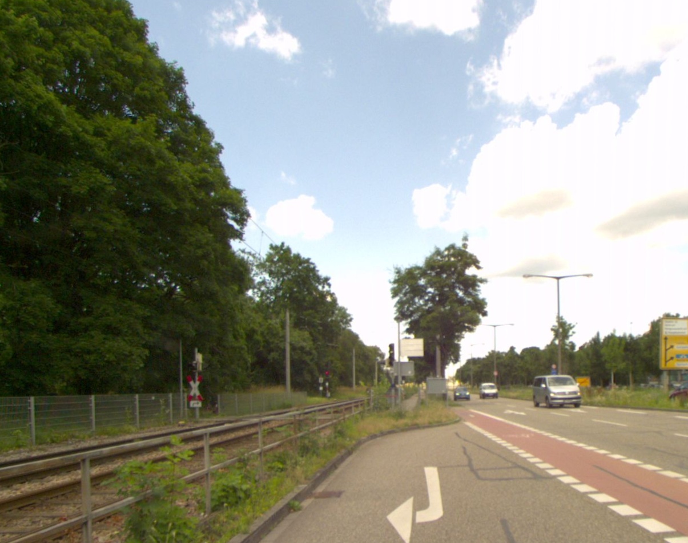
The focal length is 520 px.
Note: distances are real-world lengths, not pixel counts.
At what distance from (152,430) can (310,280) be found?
162 ft

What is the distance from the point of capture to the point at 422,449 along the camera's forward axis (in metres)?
12.8

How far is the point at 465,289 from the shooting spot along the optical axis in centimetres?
4048

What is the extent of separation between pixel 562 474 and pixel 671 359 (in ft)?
124

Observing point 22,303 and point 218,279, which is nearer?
point 22,303

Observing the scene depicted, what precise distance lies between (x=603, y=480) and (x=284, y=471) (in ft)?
17.2

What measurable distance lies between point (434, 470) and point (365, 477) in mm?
1399

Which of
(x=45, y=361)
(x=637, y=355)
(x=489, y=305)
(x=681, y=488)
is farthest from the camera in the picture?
(x=637, y=355)

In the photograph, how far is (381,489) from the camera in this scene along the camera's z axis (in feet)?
26.0

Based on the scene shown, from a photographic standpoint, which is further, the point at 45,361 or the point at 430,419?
the point at 45,361

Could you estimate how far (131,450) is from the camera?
48.6ft

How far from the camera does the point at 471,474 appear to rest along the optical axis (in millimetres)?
8737

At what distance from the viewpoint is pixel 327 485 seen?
873 cm

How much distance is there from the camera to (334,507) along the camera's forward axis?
6.96 metres

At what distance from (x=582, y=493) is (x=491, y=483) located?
160 centimetres

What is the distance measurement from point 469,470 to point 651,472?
331 centimetres

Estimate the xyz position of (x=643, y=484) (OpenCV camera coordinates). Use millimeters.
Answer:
(4608, 3158, 6917)

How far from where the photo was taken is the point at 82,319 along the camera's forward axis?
1023 inches

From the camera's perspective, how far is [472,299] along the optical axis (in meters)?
38.6

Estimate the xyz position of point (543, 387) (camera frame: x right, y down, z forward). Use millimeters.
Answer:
(12019, 6618, 29112)

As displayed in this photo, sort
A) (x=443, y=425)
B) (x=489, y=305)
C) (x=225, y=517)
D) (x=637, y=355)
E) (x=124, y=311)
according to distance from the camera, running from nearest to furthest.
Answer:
(x=225, y=517)
(x=443, y=425)
(x=124, y=311)
(x=489, y=305)
(x=637, y=355)

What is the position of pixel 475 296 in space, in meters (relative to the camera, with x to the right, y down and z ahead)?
(10.06, 1.76, 38.73)

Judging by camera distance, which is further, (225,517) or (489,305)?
(489,305)
